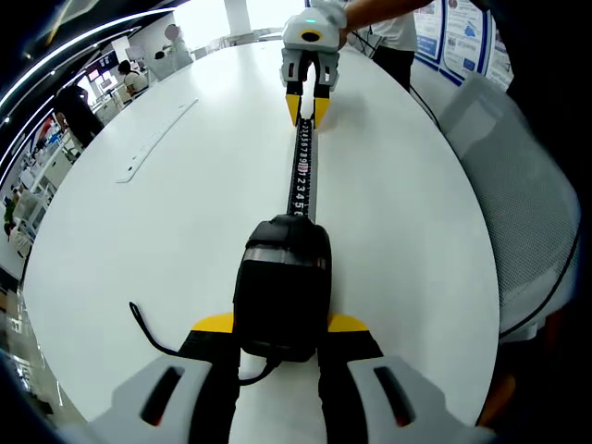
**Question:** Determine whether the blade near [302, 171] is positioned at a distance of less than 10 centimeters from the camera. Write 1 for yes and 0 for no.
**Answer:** 0

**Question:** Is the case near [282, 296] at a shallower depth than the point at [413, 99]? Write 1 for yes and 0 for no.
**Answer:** 1

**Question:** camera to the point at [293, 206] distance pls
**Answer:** 18.6 centimeters.

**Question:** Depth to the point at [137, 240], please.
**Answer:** 18.9 centimeters.

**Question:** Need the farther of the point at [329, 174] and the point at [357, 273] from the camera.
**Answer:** The point at [329, 174].

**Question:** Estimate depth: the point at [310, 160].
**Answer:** 22.2 centimeters.

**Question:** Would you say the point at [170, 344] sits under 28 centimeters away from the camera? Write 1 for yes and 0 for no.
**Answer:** 1

